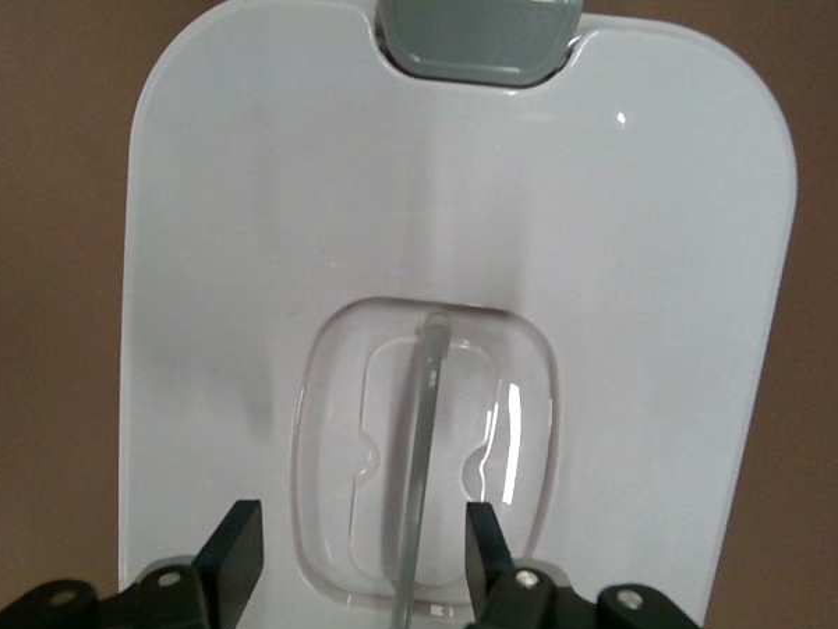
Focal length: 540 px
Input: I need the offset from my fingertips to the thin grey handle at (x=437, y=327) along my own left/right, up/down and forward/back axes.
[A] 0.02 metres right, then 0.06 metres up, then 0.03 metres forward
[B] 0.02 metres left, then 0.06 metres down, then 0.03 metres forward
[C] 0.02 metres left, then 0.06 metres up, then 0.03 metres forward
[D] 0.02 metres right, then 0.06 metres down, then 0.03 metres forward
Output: A
